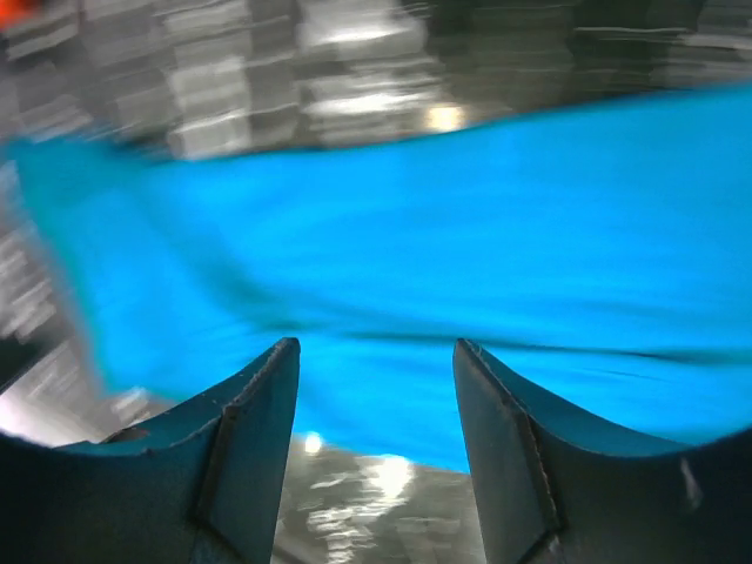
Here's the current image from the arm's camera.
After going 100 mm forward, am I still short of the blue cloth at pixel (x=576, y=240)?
nope
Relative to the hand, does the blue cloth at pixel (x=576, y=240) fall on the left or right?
right
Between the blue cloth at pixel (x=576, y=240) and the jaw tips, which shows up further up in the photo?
the blue cloth at pixel (x=576, y=240)
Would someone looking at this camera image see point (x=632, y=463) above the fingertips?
nope
